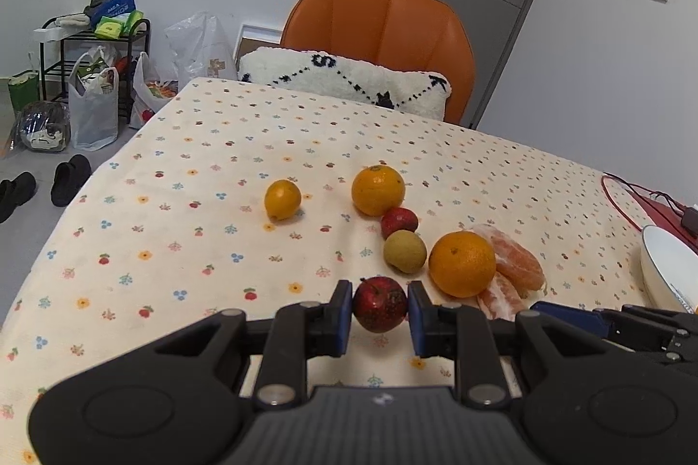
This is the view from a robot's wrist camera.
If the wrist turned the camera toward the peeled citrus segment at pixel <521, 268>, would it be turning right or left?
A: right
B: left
A

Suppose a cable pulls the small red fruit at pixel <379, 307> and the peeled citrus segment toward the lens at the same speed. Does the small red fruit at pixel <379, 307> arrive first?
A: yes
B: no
A

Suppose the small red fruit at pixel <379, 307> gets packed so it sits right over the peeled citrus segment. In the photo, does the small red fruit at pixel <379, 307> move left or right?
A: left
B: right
B

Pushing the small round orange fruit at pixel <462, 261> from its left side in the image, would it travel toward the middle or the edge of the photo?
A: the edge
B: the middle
A

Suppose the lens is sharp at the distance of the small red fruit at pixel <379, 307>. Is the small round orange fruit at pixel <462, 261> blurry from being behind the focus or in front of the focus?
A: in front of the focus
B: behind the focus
B

